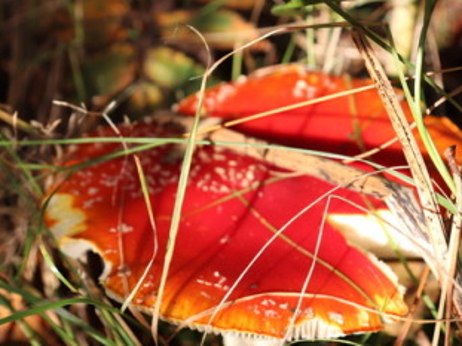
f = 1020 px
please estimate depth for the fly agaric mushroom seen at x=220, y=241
33.7 cm.
